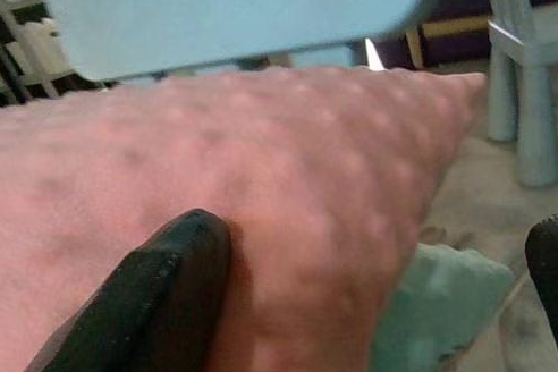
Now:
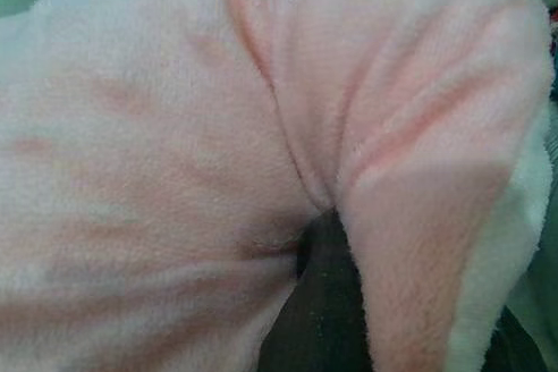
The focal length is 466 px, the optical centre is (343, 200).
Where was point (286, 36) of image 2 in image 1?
out of view
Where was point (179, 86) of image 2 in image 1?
out of view
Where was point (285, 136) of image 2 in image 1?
out of view
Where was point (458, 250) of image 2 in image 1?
moved
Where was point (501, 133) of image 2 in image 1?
moved
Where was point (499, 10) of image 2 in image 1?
out of view
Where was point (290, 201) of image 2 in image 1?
out of view
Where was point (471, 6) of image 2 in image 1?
out of view
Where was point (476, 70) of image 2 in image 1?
out of view
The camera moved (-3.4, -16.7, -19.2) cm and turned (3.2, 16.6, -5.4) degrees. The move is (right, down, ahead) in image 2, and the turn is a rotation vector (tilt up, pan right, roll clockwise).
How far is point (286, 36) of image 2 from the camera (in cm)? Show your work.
In image 1: out of view, so can't triangulate
Estimated depth ≈ 9.3 cm
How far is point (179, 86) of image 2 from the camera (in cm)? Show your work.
In image 1: out of view, so can't triangulate
Estimated depth ≈ 9.5 cm
